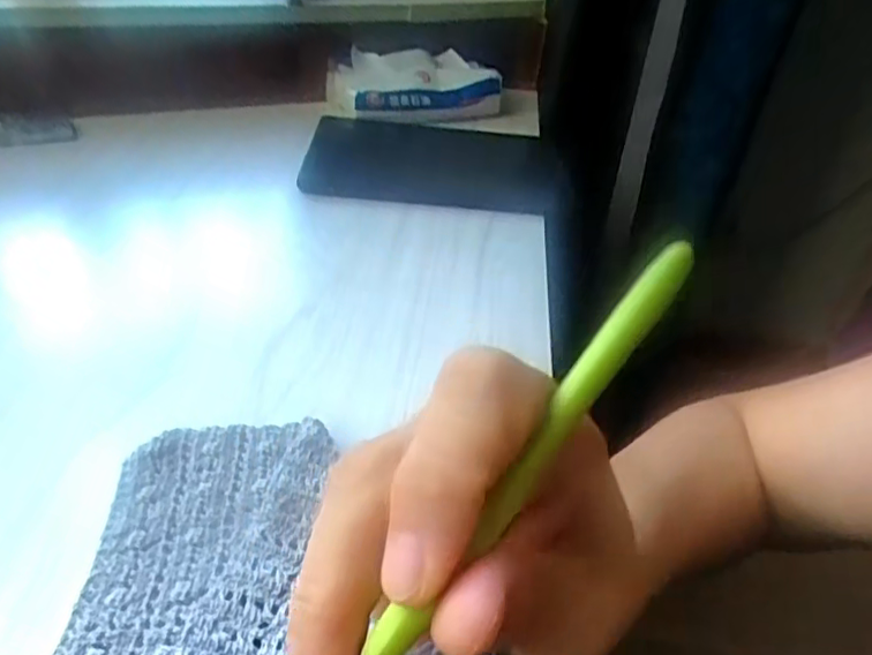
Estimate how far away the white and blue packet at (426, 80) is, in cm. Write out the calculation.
Edges: (328, 82), (503, 86)
Real size ~ 18.6 cm
Size in pixels = sqrt((503 - 328)**2 + (86 - 82)**2) = 175 px
Focal length ~ 660 px
Distance from the camera = focal length * real size / size in pixels = 660 * 18.6 / 175 = 70.1 cm
